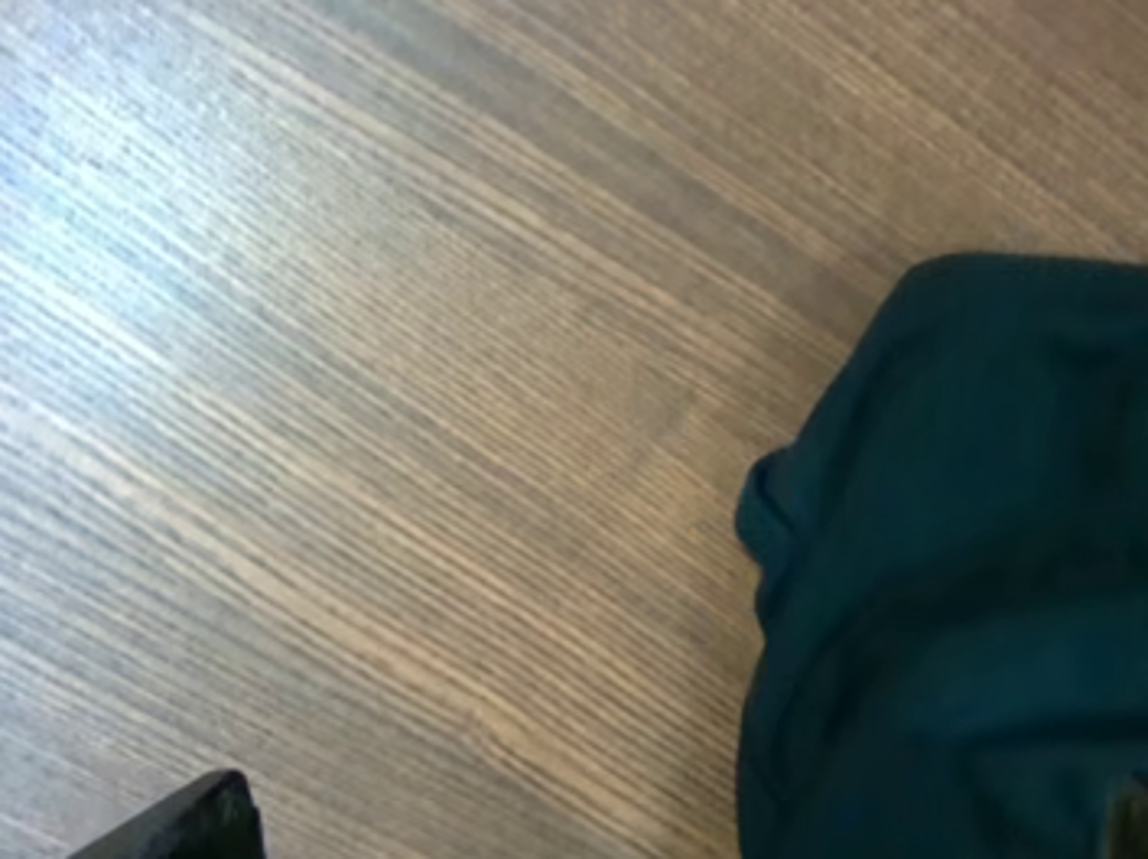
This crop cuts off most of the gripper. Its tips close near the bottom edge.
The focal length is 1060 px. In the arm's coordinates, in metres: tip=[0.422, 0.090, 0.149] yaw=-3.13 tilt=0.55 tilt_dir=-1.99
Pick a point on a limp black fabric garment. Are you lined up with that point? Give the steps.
Limp black fabric garment: pixel (1133, 561)
Spot straight below the gripper: (517, 614)
Offset right in the image ≈ 0.163 m
Offset up in the image ≈ 0.012 m
Image right, in the arm's axes = (cos(yaw), sin(yaw)) = (cos(-3.13), sin(-3.13)) = (-1.000, -0.012)
Image up, in the arm's axes = (-sin(yaw), cos(yaw)) = (0.012, -1.000)
Move = offset right × image right + offset up × image up = 0.163 × (-1.000, -0.012) + 0.012 × (0.012, -1.000) = (-0.163, -0.014) m
Target = tip + move = (0.422, 0.090) + (-0.163, -0.014) = (0.259, 0.076) m
Length of the move = √((-0.163)² + (-0.014)²) = 0.164 m
Lined up (within 0.02 m)? 0.164 ≥ 0.02, so no
